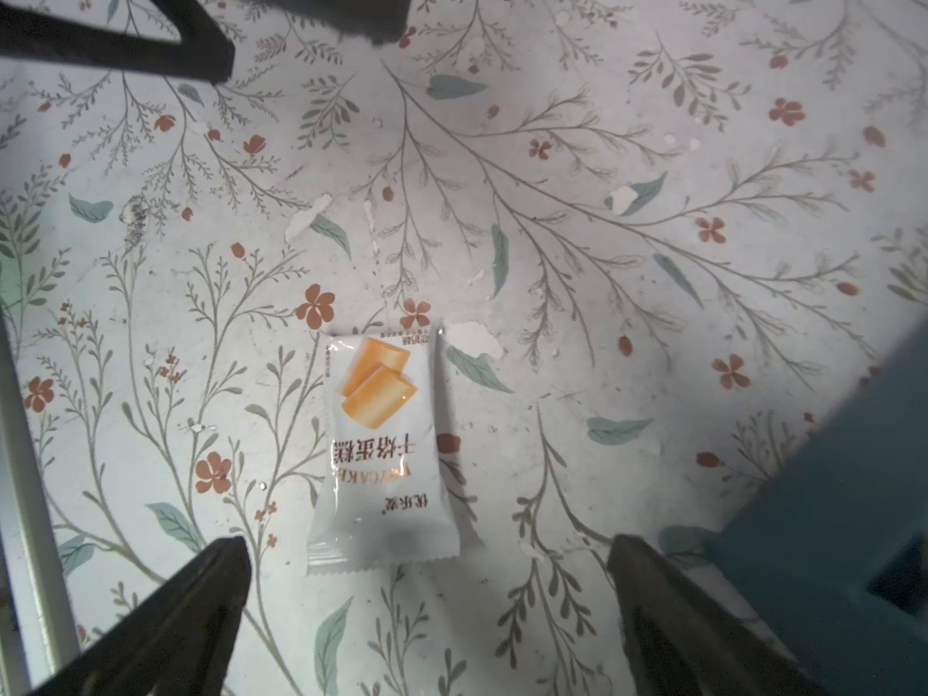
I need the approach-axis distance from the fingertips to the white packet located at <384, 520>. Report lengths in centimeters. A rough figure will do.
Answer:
4 centimeters
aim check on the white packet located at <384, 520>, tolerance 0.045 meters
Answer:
Yes
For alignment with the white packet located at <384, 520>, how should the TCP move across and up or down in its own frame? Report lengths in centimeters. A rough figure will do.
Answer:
2 centimeters to the left; 3 centimeters down
